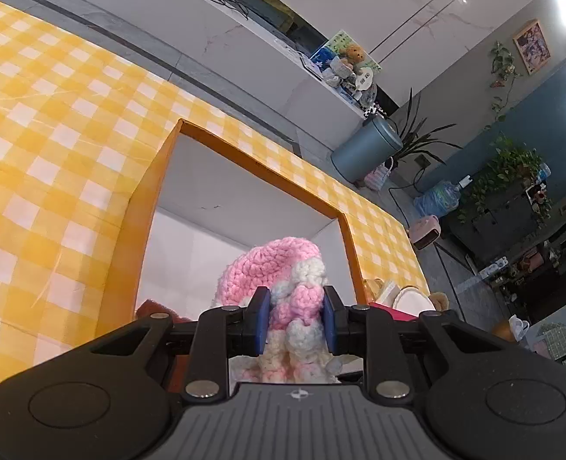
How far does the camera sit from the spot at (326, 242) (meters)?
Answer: Approximately 0.364 meters
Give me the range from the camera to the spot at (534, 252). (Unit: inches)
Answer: Approximately 146.2 inches
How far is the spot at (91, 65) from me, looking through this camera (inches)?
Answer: Approximately 14.4 inches
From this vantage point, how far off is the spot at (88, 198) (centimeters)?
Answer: Approximately 27.8 centimeters
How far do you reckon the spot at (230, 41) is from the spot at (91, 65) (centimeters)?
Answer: Approximately 123.1 centimeters
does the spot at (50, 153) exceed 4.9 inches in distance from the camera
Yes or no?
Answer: Yes
